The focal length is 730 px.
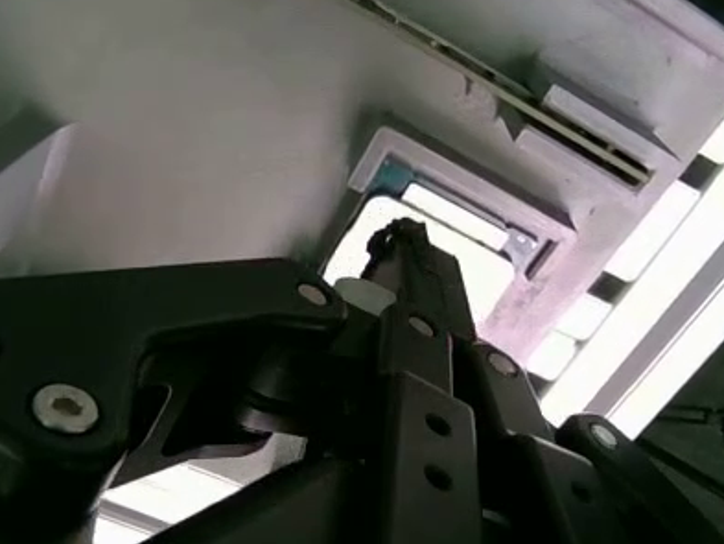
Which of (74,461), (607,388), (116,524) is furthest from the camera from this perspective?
(116,524)

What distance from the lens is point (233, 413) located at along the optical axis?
11.0cm

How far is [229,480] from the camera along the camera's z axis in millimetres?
255

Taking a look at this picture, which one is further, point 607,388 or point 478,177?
point 607,388

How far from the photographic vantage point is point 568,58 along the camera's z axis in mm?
176

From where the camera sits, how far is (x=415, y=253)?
162 mm

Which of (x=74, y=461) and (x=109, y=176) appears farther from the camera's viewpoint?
(x=109, y=176)

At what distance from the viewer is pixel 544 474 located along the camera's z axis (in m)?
0.095

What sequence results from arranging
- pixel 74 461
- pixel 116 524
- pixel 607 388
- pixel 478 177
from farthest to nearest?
1. pixel 116 524
2. pixel 607 388
3. pixel 478 177
4. pixel 74 461

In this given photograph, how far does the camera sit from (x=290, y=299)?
11.4 centimetres

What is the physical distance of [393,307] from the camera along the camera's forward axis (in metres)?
0.130

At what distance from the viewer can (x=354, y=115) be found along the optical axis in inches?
7.29

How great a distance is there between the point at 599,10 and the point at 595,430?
101mm

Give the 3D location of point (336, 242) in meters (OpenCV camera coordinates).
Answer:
(-0.007, -0.007, 0.190)

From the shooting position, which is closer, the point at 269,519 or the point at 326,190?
the point at 269,519

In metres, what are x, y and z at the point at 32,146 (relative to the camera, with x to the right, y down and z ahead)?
(-0.078, -0.030, 0.174)

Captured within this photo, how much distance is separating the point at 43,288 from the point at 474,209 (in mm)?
116

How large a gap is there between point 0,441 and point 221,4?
5.20 inches

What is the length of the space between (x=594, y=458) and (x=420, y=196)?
0.084 meters

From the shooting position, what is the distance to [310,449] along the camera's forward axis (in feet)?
0.369

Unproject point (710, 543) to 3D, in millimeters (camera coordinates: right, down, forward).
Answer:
(50, 39, 103)

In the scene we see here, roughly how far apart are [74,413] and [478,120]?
13.5cm

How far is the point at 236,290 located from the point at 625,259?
0.135m
